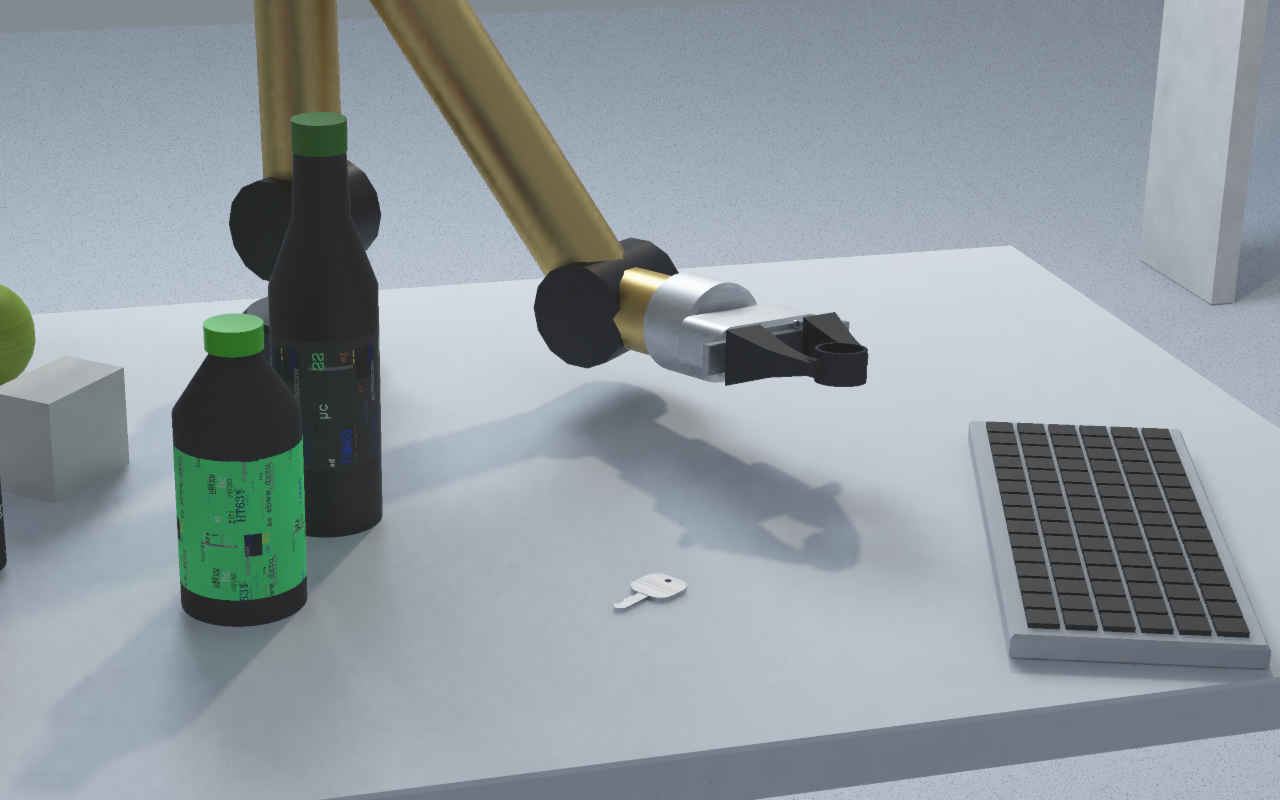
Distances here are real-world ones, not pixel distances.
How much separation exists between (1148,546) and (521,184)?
45.4 centimetres

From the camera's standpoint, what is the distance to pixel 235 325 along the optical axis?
1.208 meters

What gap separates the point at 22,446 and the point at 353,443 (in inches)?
7.87

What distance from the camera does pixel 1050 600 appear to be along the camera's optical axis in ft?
4.087

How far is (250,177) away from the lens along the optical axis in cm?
448.7

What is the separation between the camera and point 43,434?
1.365m

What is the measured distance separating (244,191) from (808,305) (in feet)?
1.399

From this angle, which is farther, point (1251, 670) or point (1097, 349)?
point (1097, 349)

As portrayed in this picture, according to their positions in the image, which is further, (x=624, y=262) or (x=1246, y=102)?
(x=1246, y=102)

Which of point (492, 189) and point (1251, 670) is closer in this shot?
point (1251, 670)

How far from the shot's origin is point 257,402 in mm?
1205

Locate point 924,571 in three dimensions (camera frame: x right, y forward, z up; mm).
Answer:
(155, 1317, -94)

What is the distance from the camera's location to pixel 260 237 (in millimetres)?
1554

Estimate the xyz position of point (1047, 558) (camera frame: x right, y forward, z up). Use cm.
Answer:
(22.0, 130.2, -8.6)

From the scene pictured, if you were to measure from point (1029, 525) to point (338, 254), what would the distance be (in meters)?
0.407

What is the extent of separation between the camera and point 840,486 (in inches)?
56.16

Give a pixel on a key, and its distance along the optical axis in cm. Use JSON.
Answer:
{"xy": [653, 590], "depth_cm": 128.0}

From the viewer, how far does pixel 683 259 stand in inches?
160.15
